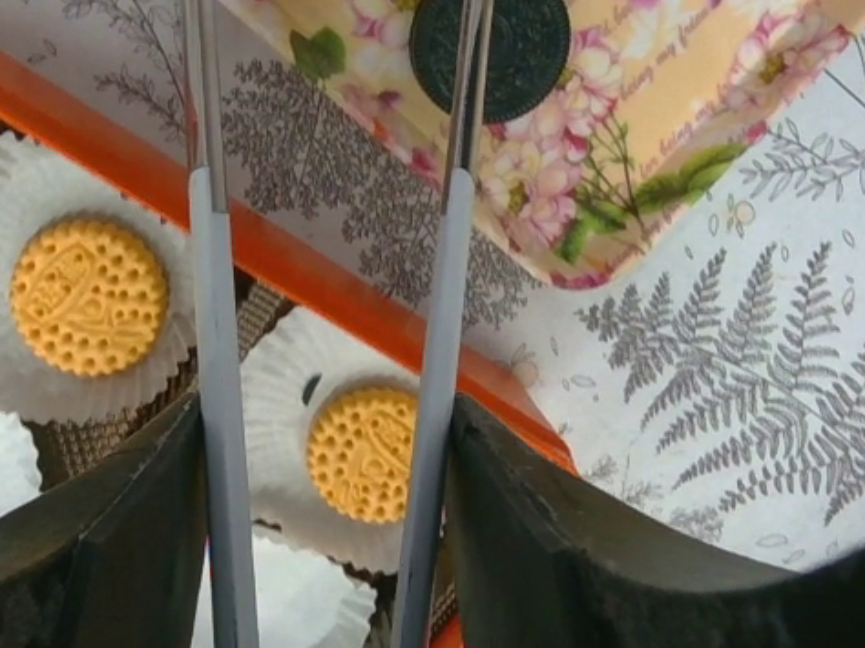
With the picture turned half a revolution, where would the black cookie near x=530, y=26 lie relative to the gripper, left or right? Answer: left
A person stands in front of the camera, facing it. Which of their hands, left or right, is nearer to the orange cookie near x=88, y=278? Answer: right
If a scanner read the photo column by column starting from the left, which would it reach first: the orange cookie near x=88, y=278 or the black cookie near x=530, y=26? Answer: the orange cookie
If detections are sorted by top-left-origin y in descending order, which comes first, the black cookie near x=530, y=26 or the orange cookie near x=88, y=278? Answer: the orange cookie
